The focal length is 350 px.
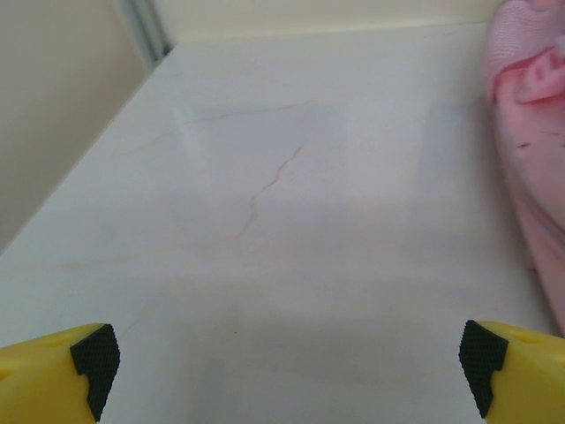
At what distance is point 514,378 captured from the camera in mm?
74

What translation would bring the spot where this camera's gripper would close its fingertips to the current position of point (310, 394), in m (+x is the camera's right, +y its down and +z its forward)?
(0.011, 0.050, 0.066)

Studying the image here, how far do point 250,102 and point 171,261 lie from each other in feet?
0.600

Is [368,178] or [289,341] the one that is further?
[368,178]

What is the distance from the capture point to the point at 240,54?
1.351 feet

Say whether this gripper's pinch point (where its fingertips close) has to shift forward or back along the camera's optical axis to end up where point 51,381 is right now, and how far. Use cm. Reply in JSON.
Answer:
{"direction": "back", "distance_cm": 2.3}

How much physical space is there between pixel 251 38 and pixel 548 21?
0.319 m

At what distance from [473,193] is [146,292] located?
0.707 feet

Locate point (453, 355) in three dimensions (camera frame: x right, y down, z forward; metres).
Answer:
(0.080, 0.068, 0.162)

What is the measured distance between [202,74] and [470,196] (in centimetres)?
30.8

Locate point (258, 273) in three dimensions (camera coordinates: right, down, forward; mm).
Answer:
(-15, 37, 208)

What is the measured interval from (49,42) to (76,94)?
51 mm

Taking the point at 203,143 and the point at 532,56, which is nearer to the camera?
the point at 532,56

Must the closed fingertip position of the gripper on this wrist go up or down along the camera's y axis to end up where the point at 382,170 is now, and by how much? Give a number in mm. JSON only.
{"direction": "up", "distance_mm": 65}

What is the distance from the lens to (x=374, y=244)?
0.208 meters

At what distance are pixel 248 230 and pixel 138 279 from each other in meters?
0.076

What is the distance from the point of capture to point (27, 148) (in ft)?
1.039

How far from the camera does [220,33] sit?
1.515 ft

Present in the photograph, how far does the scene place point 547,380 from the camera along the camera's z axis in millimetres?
65

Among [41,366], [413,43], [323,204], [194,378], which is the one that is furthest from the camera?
[413,43]

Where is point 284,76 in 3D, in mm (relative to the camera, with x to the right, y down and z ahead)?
(2, -140, 360)

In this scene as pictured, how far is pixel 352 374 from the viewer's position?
0.163m

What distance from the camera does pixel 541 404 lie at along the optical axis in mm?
66

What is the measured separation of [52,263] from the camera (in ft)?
0.776

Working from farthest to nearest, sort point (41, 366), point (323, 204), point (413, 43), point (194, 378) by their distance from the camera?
point (413, 43) > point (323, 204) > point (194, 378) > point (41, 366)

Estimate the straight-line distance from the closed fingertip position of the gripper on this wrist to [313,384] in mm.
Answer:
84

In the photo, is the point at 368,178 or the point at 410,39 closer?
the point at 368,178
